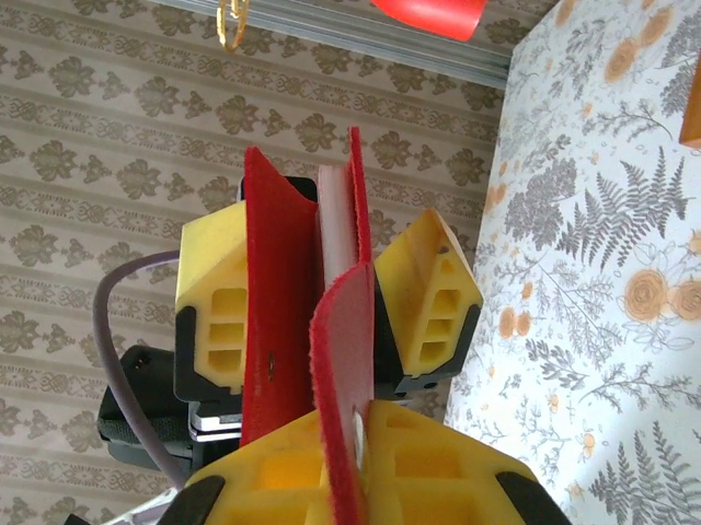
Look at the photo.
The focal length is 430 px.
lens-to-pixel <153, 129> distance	28in
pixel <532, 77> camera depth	24in
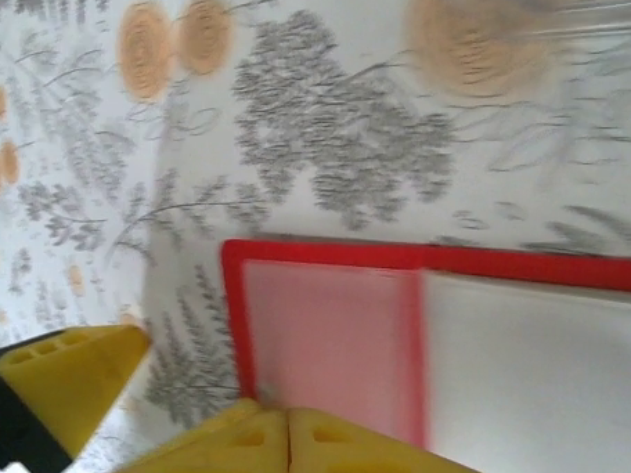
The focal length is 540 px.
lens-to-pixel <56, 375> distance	9in
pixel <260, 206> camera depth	7in
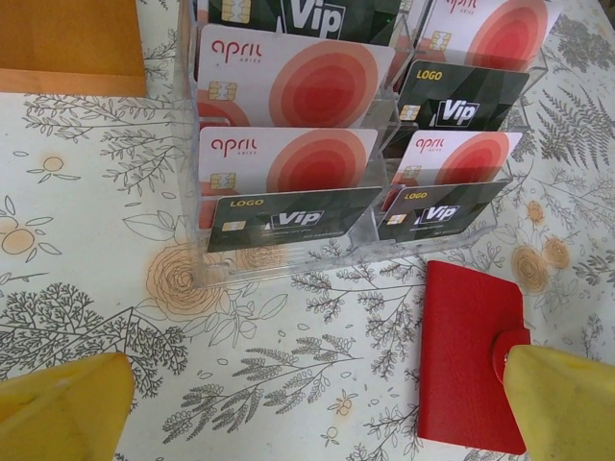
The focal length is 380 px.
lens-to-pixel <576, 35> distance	18in
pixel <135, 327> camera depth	7in
